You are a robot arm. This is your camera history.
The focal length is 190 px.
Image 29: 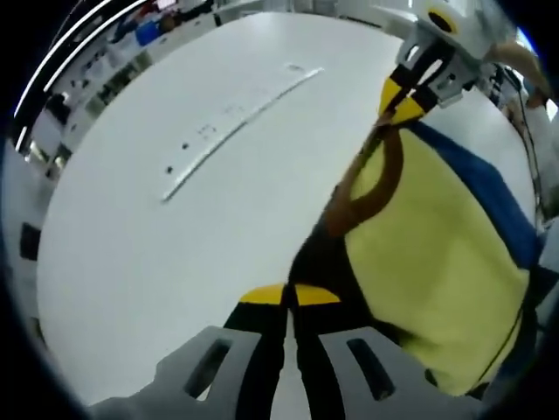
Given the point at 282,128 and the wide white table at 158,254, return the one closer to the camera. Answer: In the depth comparison of the point at 282,128 and the wide white table at 158,254, the closer one is the wide white table at 158,254.
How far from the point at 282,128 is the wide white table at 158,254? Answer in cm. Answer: In the real scene, the wide white table at 158,254 and the point at 282,128 are separated by 18.2 centimeters, point to point.
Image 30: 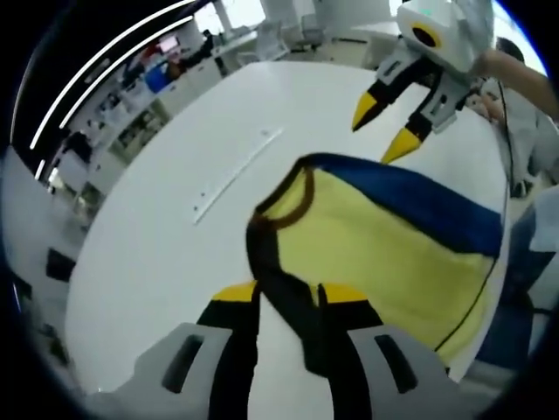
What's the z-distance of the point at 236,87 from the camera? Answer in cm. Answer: The picture puts the point at 236,87 at a depth of 62.7 centimeters.
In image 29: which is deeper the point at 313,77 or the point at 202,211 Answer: Between the point at 313,77 and the point at 202,211, the object deeper in the scene is the point at 313,77.
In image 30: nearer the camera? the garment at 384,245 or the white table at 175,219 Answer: Of the garment at 384,245 and the white table at 175,219, nearest the camera position is the garment.
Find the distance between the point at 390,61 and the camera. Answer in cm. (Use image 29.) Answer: The picture puts the point at 390,61 at a depth of 25.0 centimeters.
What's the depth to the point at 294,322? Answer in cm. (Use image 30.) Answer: The camera sees the point at 294,322 at a depth of 19.8 centimeters.
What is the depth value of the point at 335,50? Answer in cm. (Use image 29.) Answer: Along the camera's viewing axis, the point at 335,50 is 26.2 centimeters out.
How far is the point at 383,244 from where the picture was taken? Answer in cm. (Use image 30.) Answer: In camera coordinates, the point at 383,244 has a depth of 22.8 centimeters.
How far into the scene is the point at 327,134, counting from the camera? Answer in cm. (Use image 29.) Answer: The point at 327,134 is at a depth of 17.9 centimeters.
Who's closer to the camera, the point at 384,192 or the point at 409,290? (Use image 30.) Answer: Of the point at 409,290 and the point at 384,192, the one nearer the lens is the point at 409,290.
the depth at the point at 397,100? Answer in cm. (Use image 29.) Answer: The point at 397,100 sits 14.8 centimeters from the camera.
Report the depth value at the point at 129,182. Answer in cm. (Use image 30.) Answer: The distance from the camera to the point at 129,182 is 50.3 centimeters.
